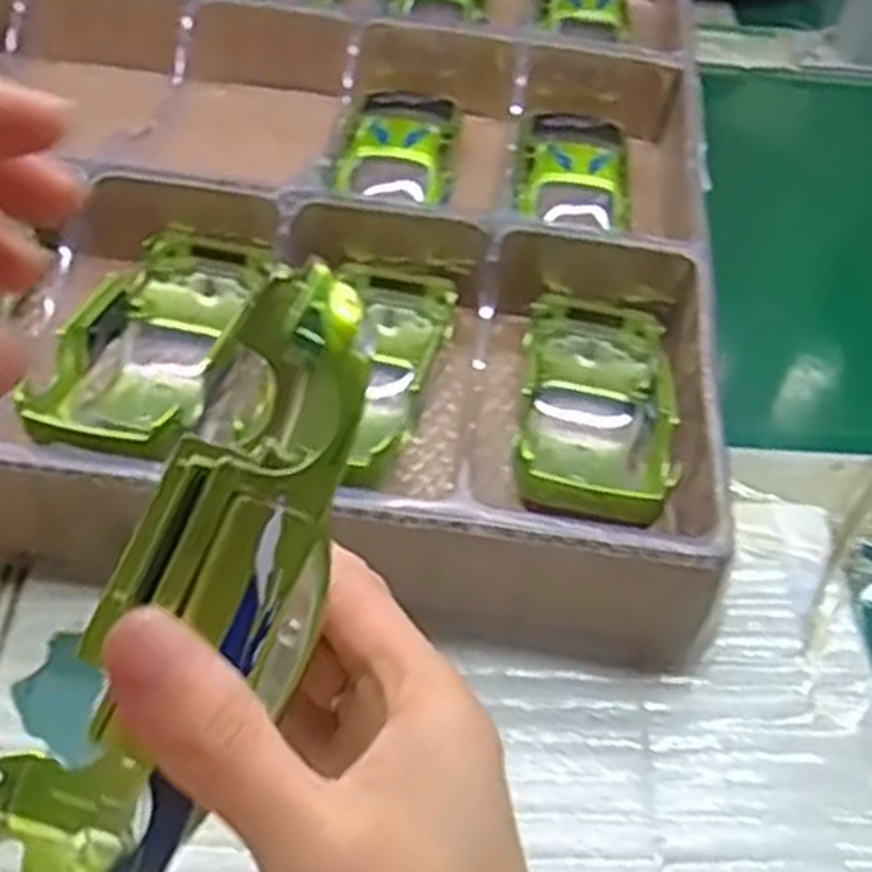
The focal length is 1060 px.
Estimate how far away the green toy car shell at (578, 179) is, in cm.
47.8
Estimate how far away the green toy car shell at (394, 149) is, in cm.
47.8
